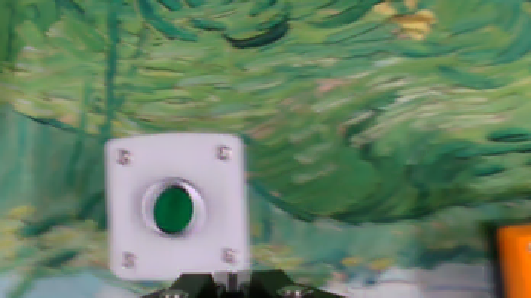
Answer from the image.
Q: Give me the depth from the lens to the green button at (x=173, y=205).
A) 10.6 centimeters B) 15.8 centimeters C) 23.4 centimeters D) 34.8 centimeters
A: D
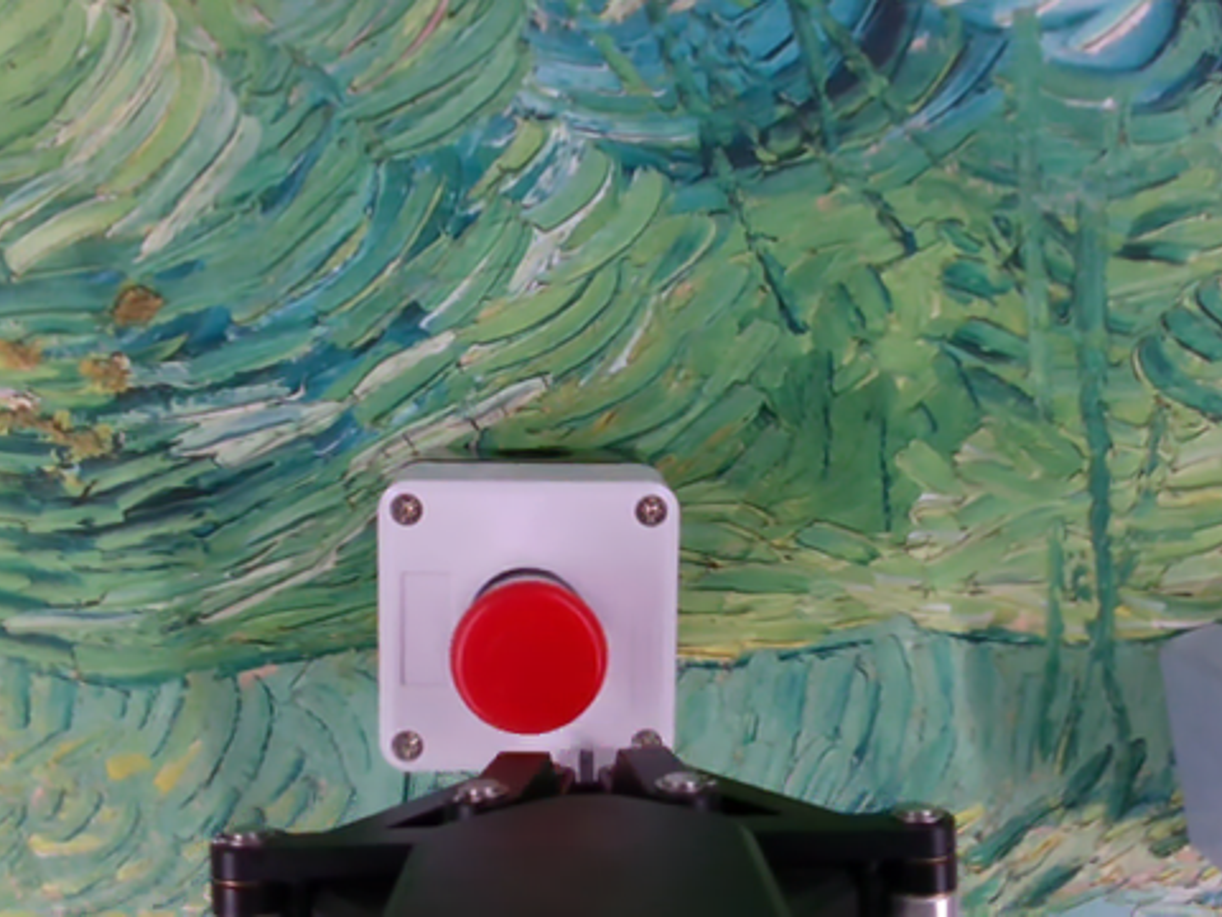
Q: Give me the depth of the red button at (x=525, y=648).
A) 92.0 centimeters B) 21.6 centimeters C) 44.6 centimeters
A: B
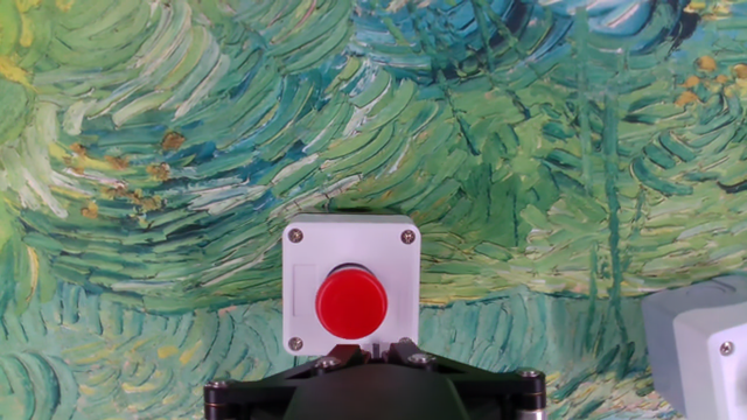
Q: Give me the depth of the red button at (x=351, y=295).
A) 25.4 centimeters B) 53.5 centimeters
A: A
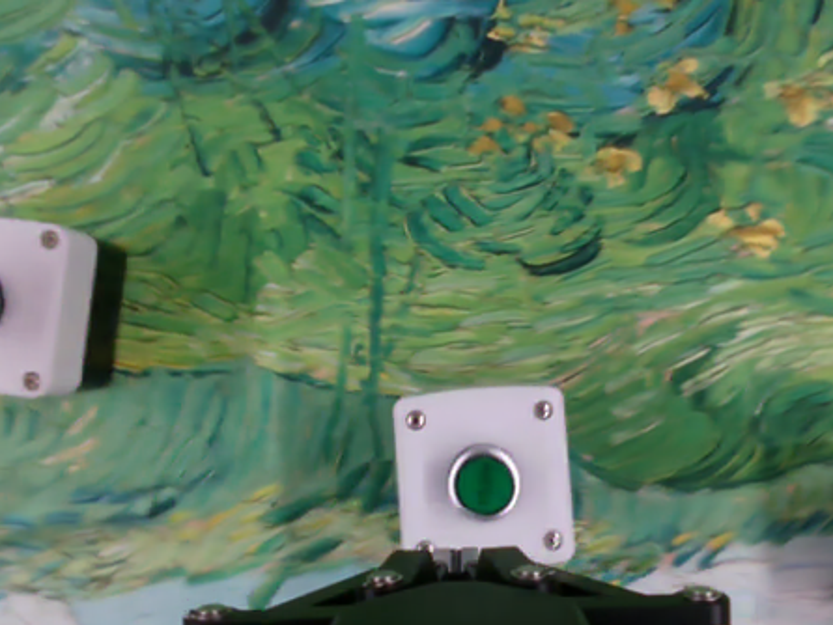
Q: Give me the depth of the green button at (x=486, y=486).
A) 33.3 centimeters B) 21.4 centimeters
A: A
